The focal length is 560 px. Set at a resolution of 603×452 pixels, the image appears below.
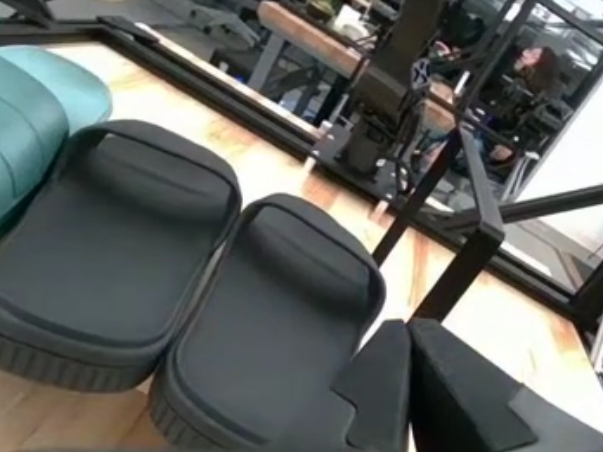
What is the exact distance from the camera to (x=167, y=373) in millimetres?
224

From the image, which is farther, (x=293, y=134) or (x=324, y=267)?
(x=293, y=134)

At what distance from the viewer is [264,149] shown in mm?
724

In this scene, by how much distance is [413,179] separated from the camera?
74.2cm

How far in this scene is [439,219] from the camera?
76.4 centimetres

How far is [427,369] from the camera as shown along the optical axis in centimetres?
8.2

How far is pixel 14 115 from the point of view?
0.27m

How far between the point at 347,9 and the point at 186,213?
2285 millimetres

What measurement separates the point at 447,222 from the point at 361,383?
70.6 cm

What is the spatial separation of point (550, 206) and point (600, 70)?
13.179 ft

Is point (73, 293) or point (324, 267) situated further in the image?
point (324, 267)

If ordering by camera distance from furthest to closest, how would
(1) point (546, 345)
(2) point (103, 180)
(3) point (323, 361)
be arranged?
(1) point (546, 345) > (2) point (103, 180) > (3) point (323, 361)

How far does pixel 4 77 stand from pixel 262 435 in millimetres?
204

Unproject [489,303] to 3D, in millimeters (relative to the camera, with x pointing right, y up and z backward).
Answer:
(226, -94, -652)

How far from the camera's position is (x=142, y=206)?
30.1cm

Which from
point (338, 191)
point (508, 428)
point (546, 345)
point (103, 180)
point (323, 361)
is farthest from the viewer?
point (338, 191)

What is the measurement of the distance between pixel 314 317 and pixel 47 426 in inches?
5.24

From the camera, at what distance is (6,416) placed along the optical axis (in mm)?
262

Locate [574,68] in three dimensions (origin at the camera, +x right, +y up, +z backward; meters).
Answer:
(2.112, 1.222, -4.168)

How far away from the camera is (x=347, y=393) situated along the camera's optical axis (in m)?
0.07

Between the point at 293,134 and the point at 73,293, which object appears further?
the point at 293,134

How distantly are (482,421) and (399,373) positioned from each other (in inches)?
0.64

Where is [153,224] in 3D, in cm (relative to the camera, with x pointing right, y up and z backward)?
(-7.4, 0.1, -29.4)
